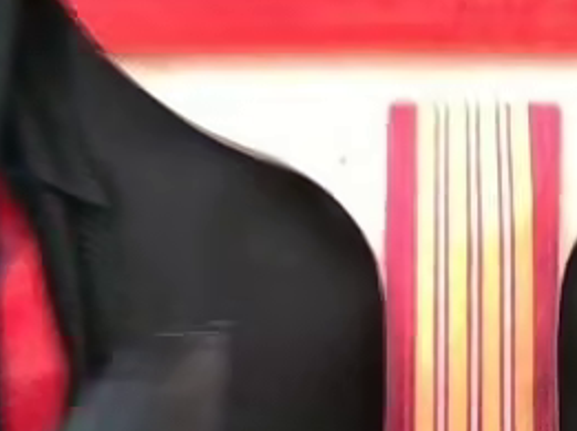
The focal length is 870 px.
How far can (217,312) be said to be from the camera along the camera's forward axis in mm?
142

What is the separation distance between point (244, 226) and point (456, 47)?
0.143ft

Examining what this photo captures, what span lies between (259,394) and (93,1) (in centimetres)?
6.6

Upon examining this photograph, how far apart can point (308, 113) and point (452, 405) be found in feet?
0.162

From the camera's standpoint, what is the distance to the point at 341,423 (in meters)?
0.134

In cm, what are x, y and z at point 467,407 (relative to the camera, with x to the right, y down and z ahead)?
(2.6, 2.8, 12.1)

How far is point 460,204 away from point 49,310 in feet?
0.230

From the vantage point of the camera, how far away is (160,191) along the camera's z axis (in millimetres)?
150

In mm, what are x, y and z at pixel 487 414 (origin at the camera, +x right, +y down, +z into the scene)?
(28, 28, 121)

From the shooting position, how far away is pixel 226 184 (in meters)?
0.145

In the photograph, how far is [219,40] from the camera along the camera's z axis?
138 mm

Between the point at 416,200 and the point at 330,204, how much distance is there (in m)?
0.014

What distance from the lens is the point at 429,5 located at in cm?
13.4

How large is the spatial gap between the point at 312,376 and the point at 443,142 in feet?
0.136

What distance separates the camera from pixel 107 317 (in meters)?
0.150

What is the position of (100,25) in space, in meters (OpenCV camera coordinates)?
(-0.028, -0.029, 0.140)

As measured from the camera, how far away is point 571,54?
13.1cm

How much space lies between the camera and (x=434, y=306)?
126 mm
